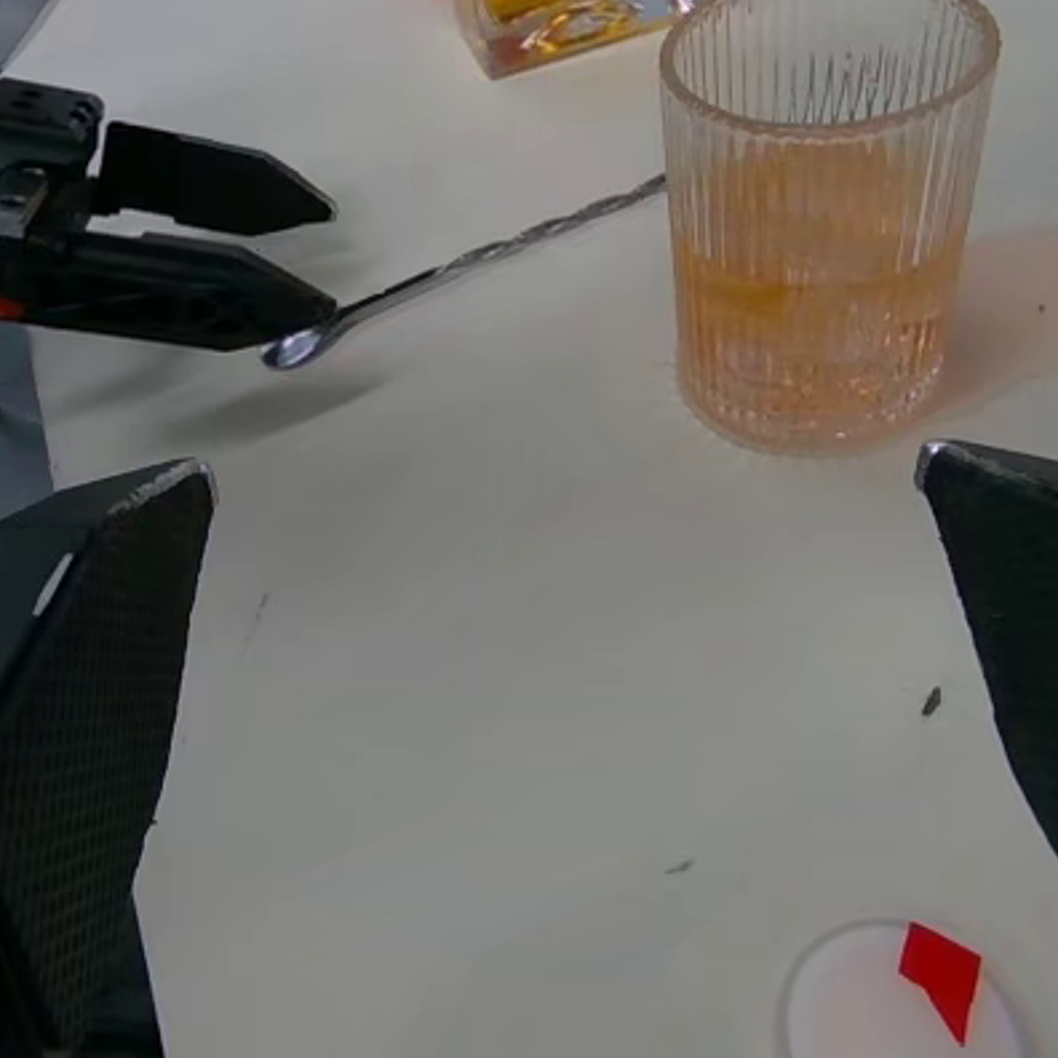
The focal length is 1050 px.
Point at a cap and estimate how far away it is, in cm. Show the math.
Location: (904, 1003)
Endpoints: (786, 992), (1000, 992)
Size in pixels = 1000 - 786 = 214 px
Actual size ≈ 3.4 cm
Distance from the camera = focal length · actual size / size in pixels = 1050 · 3.4 / 214 = 16.7 cm
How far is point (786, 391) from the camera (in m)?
0.25
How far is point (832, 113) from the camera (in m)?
0.26
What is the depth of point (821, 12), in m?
0.24
